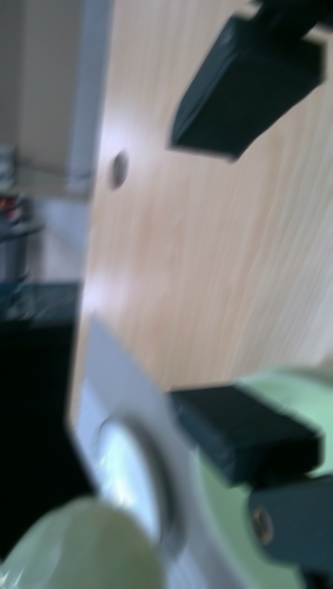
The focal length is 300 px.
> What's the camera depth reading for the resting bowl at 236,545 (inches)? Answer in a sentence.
It's roughly 7.1 inches from the lens.
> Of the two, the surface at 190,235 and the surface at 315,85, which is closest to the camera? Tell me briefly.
The surface at 315,85.
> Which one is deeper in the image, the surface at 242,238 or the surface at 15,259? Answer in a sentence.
The more distant is the surface at 15,259.
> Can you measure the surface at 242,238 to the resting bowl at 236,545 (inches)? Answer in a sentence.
I get 8.7 inches.
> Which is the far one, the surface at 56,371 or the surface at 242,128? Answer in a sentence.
The surface at 56,371 is further away.
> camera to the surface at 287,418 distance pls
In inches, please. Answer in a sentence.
That's 2.8 inches.
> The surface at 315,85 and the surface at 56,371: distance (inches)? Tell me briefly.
60.0 inches or so.
